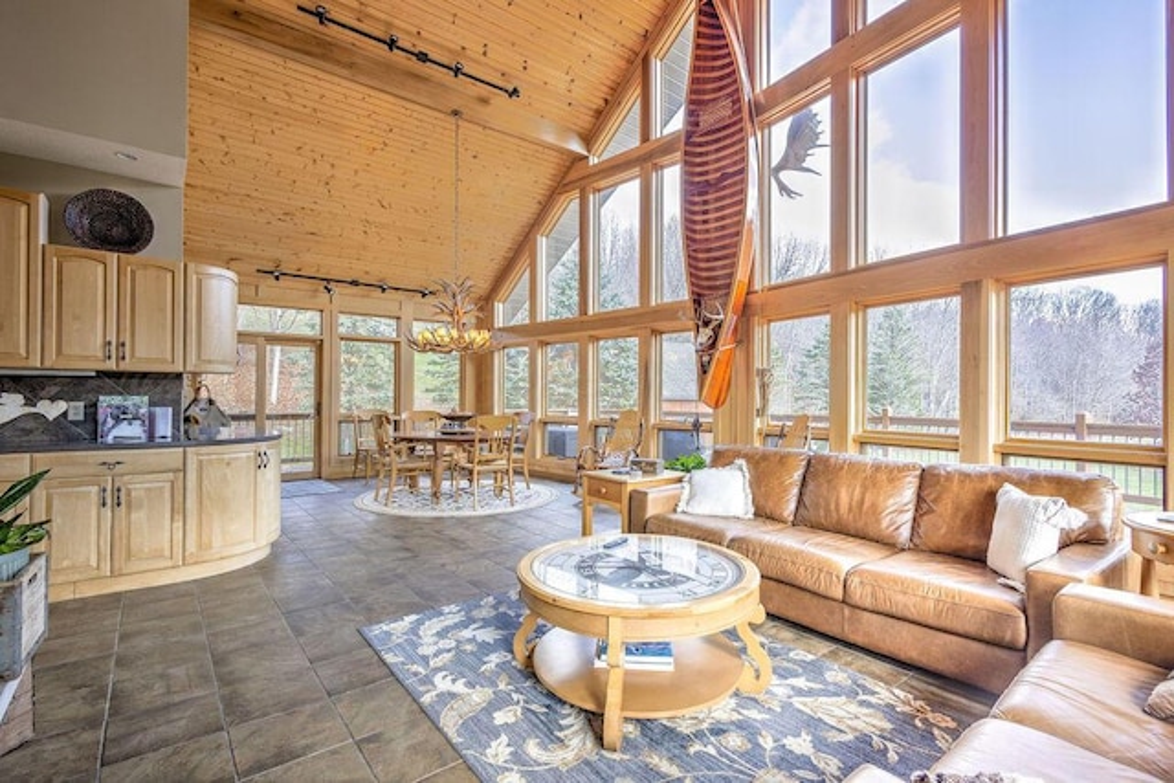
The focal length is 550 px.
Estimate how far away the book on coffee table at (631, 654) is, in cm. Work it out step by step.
Edges: (593, 656), (674, 659)
True size ≈ 33.6 cm
Size in the image = √((674 - 593)² + (659 - 656)²) = 81 px
Depth = focal length · true size / size in the image = 550 · 33.6 / 81 = 228.1 cm
